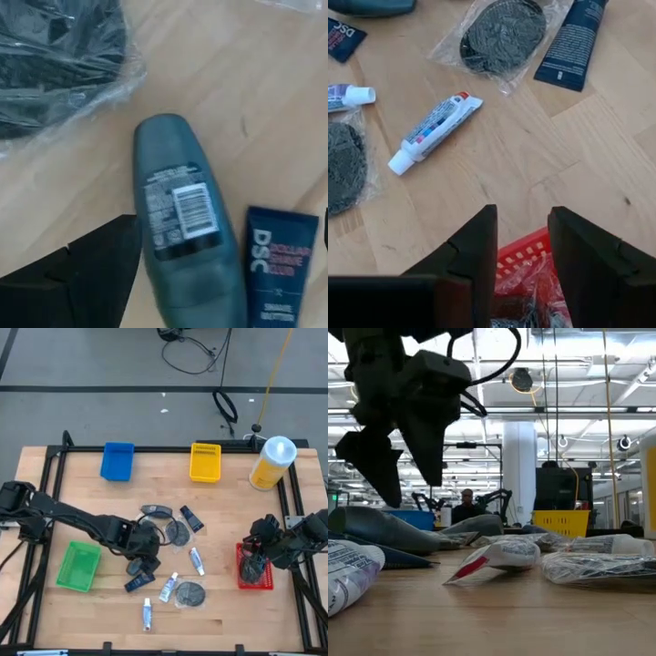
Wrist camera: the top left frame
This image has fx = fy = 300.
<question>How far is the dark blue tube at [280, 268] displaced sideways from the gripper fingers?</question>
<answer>Close to 3.3 cm to the right.</answer>
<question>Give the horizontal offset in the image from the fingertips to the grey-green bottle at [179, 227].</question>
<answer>From here, 2.1 cm to the left.</answer>
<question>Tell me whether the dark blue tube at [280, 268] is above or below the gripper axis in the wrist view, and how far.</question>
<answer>Moving 5.6 cm down aligns it.</answer>
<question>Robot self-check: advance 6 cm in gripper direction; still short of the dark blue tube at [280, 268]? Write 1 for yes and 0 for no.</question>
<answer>0</answer>
